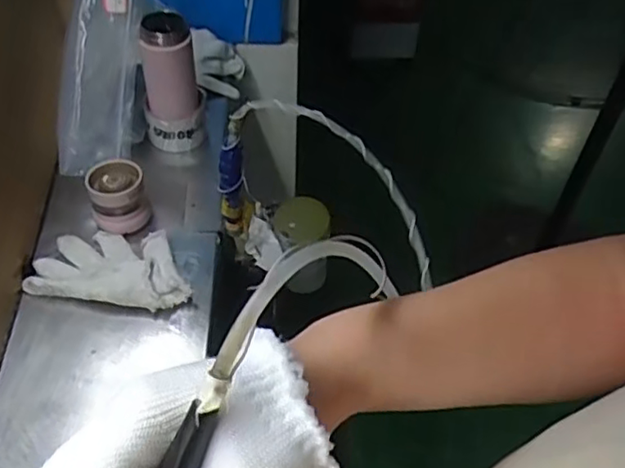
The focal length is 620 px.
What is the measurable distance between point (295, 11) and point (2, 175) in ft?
1.852

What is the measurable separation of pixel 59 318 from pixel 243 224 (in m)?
0.239

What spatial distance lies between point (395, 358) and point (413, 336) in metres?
0.013

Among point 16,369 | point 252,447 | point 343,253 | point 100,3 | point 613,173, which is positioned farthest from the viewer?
point 613,173

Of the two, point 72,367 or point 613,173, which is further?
point 613,173

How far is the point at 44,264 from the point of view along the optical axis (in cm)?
72.9

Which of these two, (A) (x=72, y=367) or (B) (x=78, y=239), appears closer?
(A) (x=72, y=367)

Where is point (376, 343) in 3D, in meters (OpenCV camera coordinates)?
(0.027, 0.046, 0.264)

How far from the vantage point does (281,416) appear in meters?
0.228

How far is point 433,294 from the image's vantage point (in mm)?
306

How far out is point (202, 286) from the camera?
73.6 centimetres

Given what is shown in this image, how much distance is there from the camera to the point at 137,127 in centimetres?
84.3

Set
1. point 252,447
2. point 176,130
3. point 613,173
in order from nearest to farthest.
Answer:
point 252,447, point 176,130, point 613,173

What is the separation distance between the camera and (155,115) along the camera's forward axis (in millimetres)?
838

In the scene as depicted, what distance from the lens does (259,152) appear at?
1.210 meters

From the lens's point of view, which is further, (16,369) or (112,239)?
(112,239)

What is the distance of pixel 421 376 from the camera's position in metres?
0.274

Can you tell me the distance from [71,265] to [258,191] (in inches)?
21.96

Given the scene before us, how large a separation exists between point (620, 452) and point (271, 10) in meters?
0.934

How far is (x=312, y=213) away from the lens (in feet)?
2.752

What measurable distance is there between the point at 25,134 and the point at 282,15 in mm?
478

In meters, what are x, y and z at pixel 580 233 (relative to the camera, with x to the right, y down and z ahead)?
(0.792, -0.001, 1.846)

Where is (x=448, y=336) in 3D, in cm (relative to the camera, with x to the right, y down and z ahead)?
(6.2, 4.6, 28.2)
